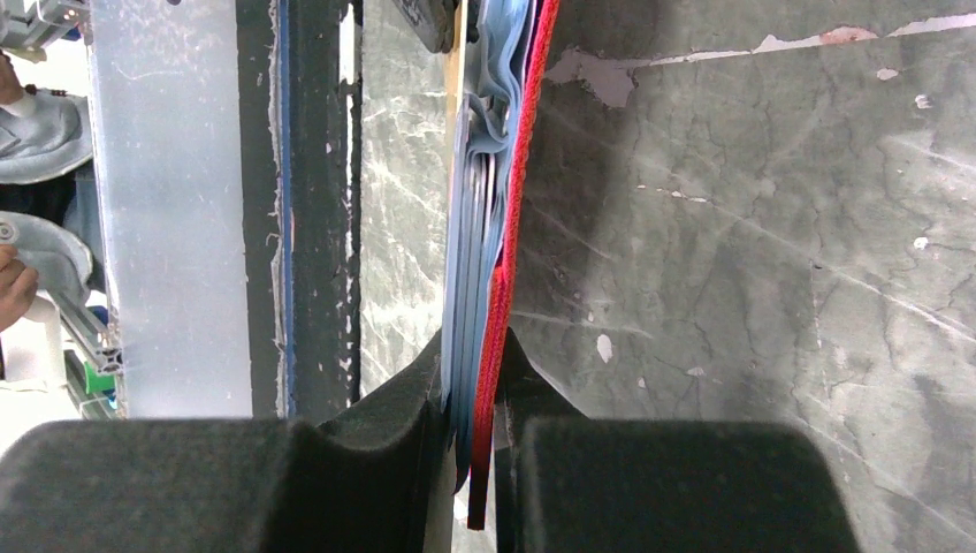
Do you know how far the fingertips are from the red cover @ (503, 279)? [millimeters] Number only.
72

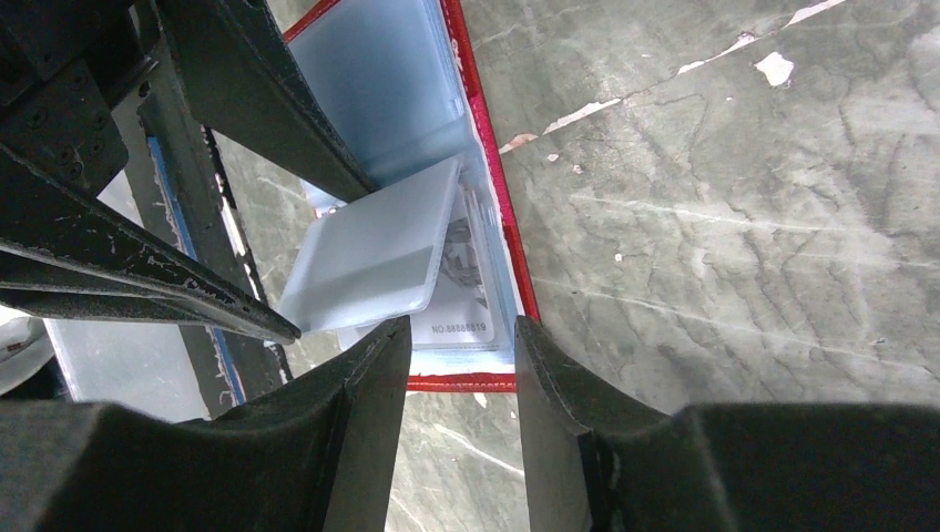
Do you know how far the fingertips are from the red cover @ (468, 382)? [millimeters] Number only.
49

